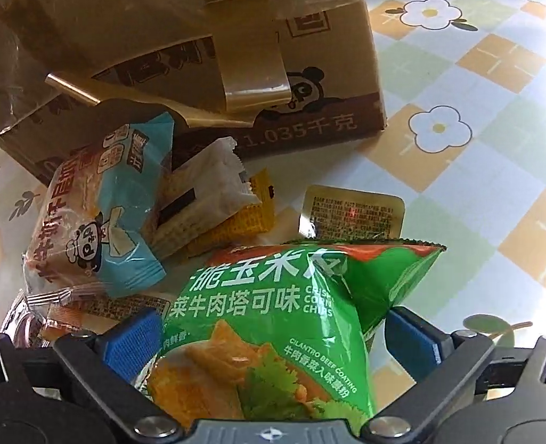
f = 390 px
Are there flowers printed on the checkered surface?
Yes, white flowers are printed on the checkered surface.

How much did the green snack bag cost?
Can't tell from the photo.

Give me the depth of the spot at (239, 242).
240 mm

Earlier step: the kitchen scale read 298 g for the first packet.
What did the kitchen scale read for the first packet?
298 g

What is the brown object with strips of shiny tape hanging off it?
It is a cardboard box.

